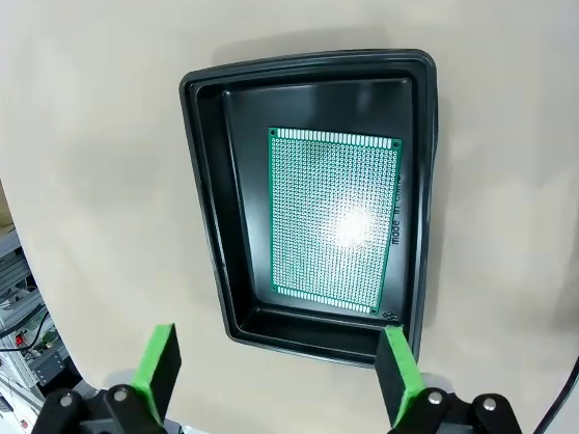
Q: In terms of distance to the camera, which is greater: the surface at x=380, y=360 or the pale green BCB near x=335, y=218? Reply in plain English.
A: Checking the surface at x=380, y=360 against the pale green BCB near x=335, y=218, the farther from the camera turns out to be the pale green BCB near x=335, y=218.
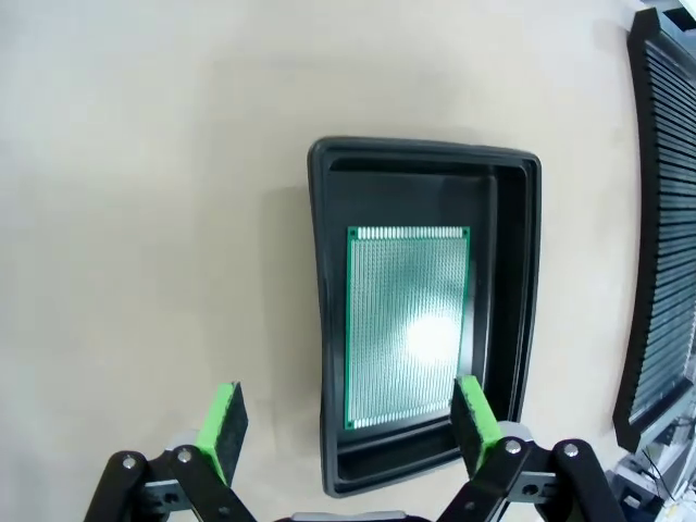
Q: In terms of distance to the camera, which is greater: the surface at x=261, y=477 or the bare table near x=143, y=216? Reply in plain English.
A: Checking the surface at x=261, y=477 against the bare table near x=143, y=216, the farther from the camera turns out to be the surface at x=261, y=477.
